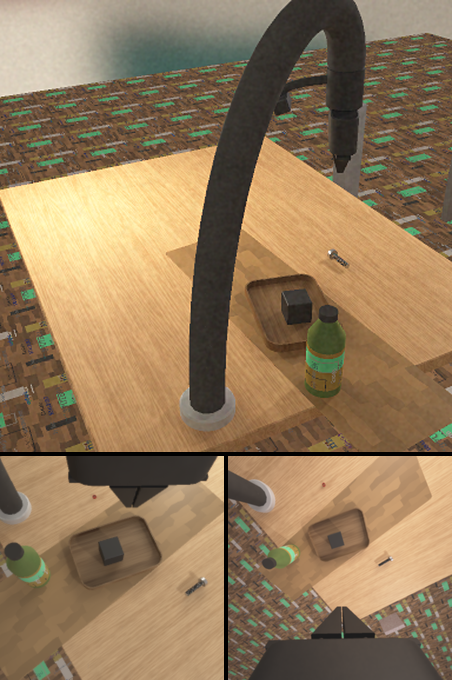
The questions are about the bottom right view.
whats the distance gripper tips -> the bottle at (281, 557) Approx. 252 millimeters
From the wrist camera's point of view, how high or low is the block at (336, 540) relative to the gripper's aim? 69 millimeters up
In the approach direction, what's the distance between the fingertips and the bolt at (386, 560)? Approx. 295 millimeters
